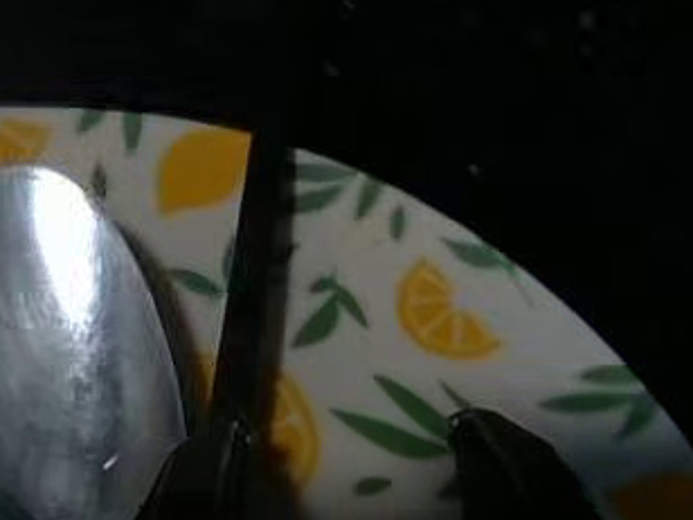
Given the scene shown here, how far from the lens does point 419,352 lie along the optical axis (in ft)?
0.464

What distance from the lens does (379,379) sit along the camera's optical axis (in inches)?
5.43

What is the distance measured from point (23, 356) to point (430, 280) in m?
0.067

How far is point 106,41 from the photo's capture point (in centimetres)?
18.8

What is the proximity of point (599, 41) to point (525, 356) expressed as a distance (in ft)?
0.331

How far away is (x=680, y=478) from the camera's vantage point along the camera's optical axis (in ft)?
0.439

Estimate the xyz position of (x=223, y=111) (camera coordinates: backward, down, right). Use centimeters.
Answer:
(-18.1, -2.9, -2.4)

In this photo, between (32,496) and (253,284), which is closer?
(32,496)

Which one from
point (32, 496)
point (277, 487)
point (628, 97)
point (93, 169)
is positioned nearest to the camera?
point (32, 496)

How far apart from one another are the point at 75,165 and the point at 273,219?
35 millimetres

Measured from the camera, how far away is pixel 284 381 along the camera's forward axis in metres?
0.136

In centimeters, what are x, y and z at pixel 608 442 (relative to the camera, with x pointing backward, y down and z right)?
(-13.6, 2.7, 3.9)

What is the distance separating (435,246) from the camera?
0.153m

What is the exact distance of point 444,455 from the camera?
0.132 metres

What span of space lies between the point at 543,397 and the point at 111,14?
121 millimetres

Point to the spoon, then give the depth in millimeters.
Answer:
(16,377), 110 millimeters

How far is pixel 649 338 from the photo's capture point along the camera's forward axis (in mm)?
163

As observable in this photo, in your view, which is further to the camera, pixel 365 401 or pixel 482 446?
pixel 365 401
